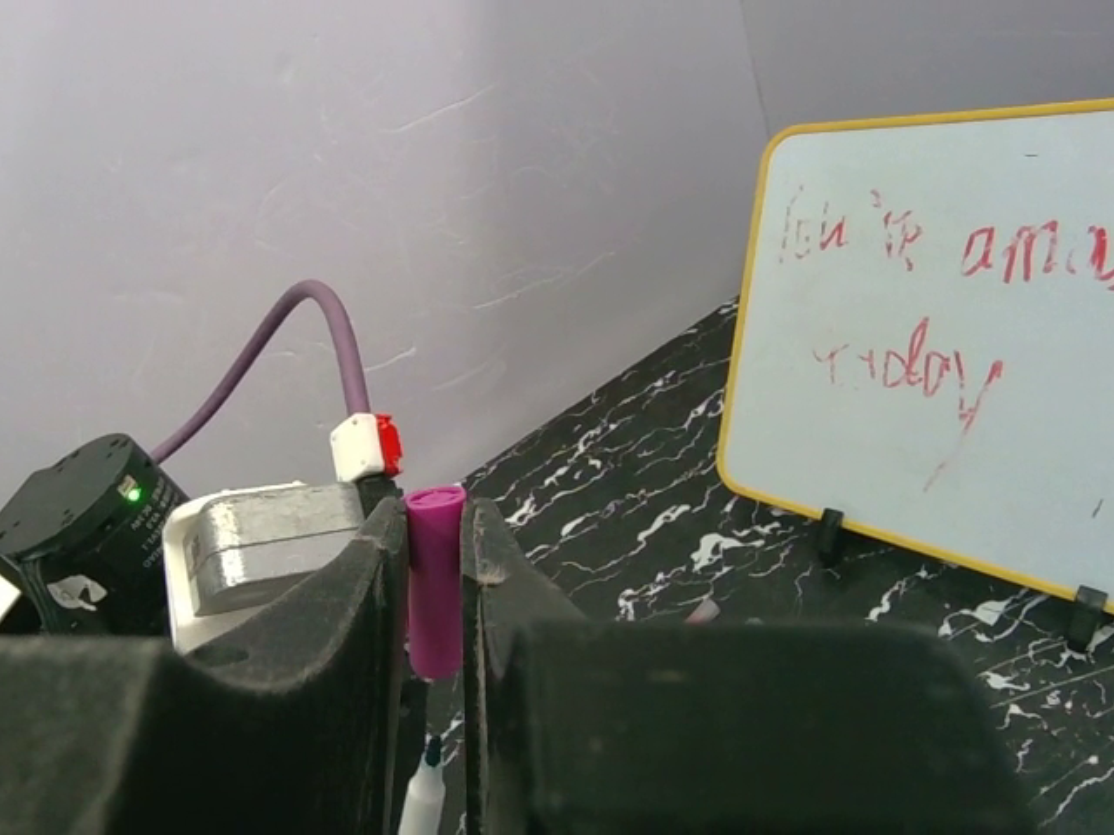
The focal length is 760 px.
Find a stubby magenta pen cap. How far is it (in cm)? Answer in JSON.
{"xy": [434, 505], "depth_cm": 14.2}
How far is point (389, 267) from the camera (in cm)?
70.9
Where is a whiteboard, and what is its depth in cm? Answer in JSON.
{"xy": [968, 400], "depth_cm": 46.9}
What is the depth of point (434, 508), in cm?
14.0
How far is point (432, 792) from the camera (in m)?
0.225
